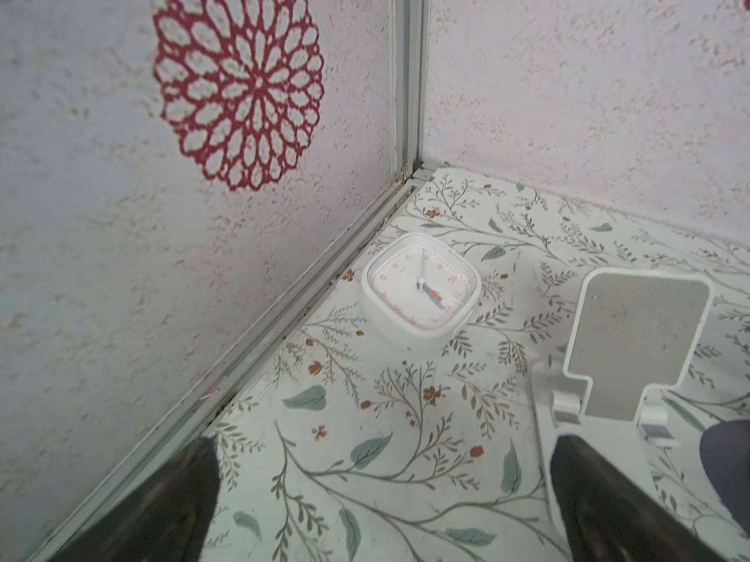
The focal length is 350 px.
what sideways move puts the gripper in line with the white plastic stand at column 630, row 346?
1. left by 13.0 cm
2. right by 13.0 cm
2
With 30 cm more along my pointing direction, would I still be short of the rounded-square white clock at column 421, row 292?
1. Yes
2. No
2
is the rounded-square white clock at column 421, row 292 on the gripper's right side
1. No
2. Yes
2
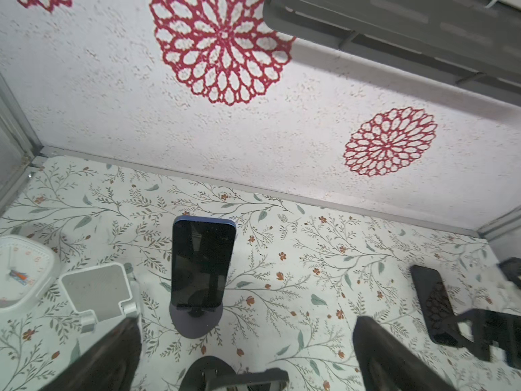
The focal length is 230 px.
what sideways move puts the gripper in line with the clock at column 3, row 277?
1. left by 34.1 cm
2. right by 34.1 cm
1
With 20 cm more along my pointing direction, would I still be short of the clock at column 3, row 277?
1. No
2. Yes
1
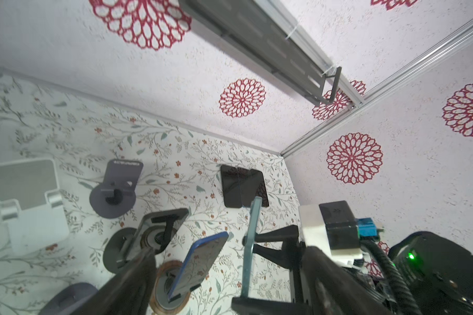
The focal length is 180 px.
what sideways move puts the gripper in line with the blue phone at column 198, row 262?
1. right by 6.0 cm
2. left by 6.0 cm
2
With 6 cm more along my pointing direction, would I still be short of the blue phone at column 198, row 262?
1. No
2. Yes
2
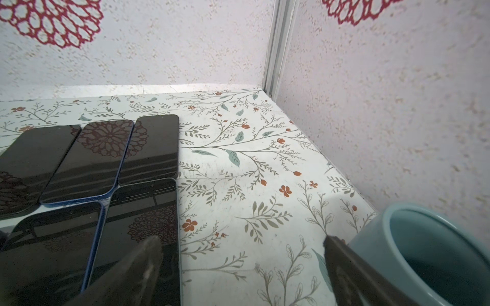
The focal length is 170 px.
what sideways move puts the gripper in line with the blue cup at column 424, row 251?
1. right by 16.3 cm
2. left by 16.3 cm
1
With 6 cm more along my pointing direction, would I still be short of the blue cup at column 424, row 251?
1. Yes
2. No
2
